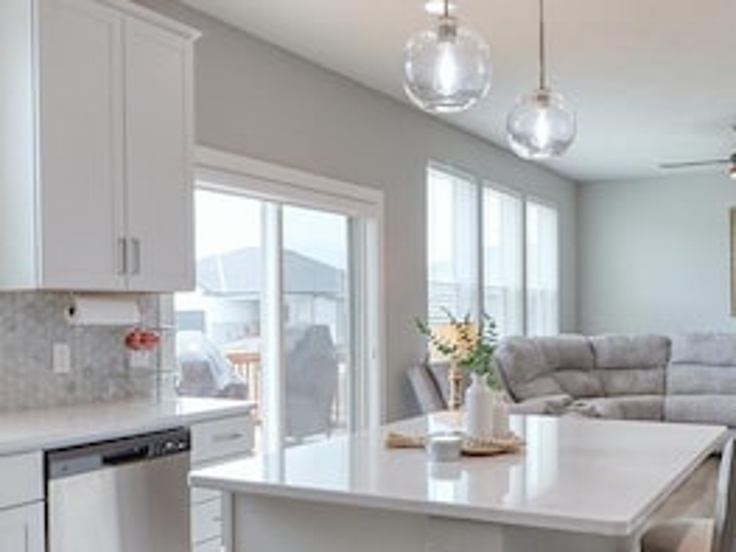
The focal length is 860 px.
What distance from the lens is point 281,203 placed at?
4781mm

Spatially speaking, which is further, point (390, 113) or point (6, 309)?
point (390, 113)

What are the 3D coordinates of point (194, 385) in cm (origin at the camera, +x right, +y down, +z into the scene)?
(-84, 55, 432)

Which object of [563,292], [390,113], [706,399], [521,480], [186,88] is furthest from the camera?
[563,292]

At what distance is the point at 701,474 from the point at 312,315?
3409 millimetres

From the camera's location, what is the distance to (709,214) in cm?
880

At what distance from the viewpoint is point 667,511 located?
16.7 ft

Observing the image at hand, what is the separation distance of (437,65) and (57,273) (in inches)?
61.6

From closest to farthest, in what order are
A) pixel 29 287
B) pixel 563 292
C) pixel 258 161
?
1. pixel 29 287
2. pixel 258 161
3. pixel 563 292

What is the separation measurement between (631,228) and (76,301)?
703 cm

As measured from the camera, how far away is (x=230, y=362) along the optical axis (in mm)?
4568

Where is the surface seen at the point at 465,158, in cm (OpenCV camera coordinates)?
(79, -90, 682)

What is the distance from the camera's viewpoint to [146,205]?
355 cm

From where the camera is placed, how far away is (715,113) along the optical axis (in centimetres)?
623

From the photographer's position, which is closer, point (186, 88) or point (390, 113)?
point (186, 88)

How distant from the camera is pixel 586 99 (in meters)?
5.89

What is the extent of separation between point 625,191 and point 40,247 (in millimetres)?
7343

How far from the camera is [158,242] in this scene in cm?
361

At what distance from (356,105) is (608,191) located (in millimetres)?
4735

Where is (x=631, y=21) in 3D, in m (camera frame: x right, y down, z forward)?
(1.33, -1.26, 4.33)

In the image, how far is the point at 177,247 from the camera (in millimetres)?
3696

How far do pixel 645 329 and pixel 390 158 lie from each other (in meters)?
4.55
